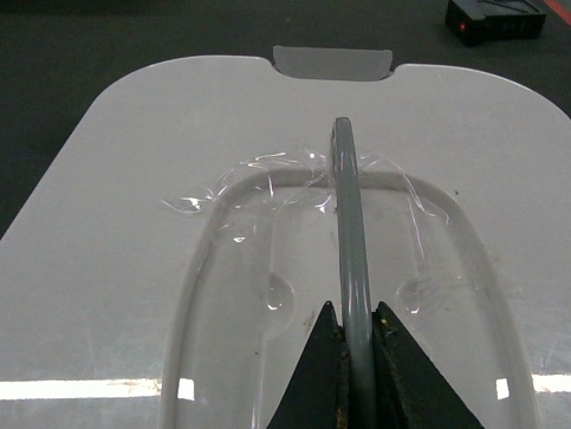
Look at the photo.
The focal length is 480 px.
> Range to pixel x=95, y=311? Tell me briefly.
Relative to the camera, pixel x=95, y=311 sits at a depth of 5 in.
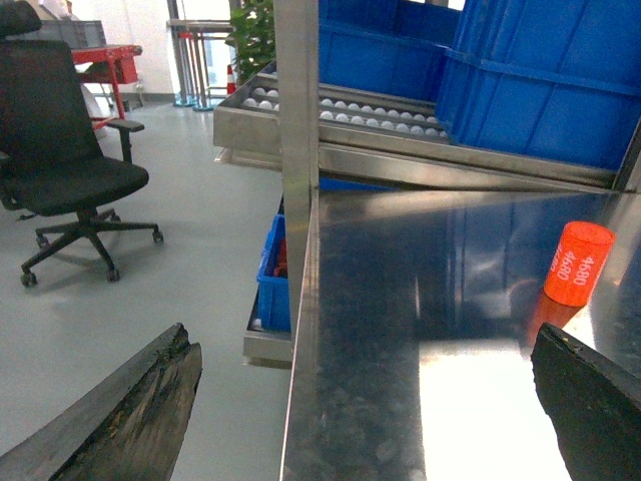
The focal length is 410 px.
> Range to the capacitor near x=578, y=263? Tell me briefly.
Relative to the camera, the capacitor near x=578, y=263 sits at a depth of 17 in.
